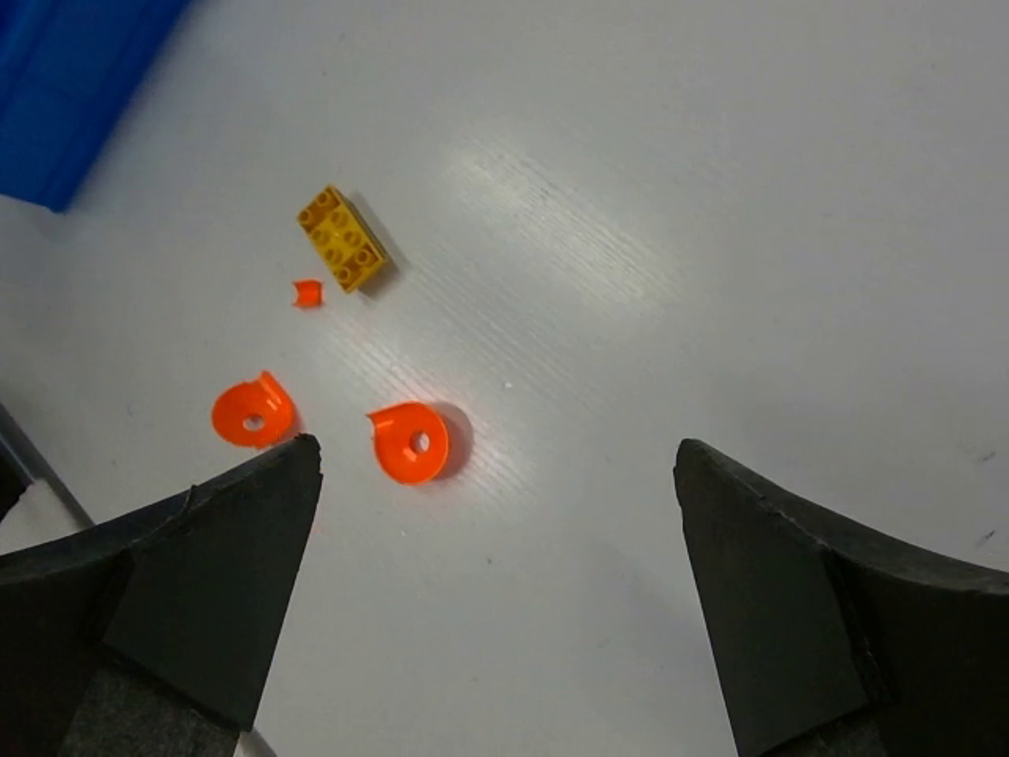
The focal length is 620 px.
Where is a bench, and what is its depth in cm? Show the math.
Position in the image: (342, 238)
Endpoints: (320, 254), (365, 222)
Size in pixels = √((365 − 320)² + (254 − 222)²) = 55 px
Actual size ≈ 3.3 cm
Depth = focal length × actual size / size in pixels = 620 × 3.3 / 55 = 37.2 cm
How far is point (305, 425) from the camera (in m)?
0.397
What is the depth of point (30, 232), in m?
0.491
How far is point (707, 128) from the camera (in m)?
0.327
